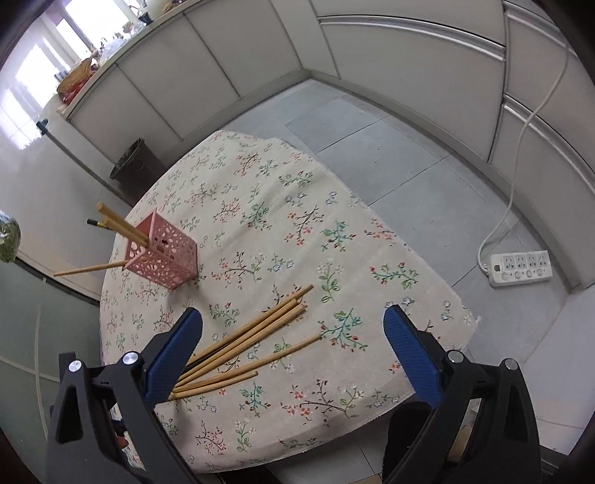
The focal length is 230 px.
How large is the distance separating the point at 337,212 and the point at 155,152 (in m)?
1.27

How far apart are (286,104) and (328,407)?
123.9 cm

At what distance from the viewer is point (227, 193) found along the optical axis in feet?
1.32

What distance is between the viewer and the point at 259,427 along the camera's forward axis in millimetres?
200

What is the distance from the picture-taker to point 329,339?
22.6 centimetres

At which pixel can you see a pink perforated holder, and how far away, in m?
(161, 254), 0.275 m

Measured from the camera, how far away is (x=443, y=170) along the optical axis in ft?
1.80

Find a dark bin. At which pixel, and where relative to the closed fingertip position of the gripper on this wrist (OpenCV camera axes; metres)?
(136, 171), offset (-0.763, -0.398, 0.746)

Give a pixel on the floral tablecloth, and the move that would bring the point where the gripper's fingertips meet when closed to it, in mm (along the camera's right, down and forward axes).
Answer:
[297,208], offset (5, -91, 193)

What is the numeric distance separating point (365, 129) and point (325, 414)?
84.7 centimetres

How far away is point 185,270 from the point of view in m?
0.32

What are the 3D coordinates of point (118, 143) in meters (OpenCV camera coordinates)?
(-0.984, -0.578, 0.907)

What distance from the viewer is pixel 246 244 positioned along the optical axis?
32.7cm

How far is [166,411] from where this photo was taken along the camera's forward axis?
9.67 inches

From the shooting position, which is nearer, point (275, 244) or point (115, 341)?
point (275, 244)

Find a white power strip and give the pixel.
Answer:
(521, 268)

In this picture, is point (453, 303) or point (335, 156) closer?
point (453, 303)

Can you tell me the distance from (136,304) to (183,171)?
13.03 inches

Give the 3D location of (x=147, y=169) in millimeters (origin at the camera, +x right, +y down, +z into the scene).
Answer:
(-724, -380, 921)

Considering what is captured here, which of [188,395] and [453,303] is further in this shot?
[188,395]

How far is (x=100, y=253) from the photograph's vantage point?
0.67 m
